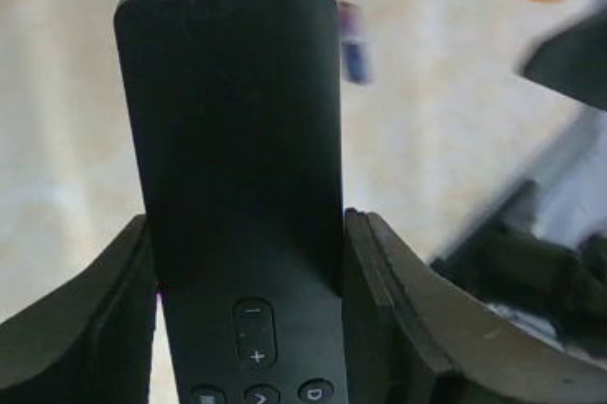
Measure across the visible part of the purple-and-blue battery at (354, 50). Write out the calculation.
True size ~ 4.2 cm
Edges: (349, 2), (358, 84)
Size in the image = sqrt((358 - 349)**2 + (84 - 2)**2) = 82 px
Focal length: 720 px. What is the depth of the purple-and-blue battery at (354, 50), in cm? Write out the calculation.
Depth = focal length * true size / size in the image = 720 * 4.2 / 82 = 36.9 cm
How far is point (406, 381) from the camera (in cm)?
7.8
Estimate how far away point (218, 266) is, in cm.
13.6
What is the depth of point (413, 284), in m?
0.10
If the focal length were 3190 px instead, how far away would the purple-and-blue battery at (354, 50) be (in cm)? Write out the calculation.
Depth = focal length * true size / size in the image = 3190 * 4.2 / 82 = 163.4 cm
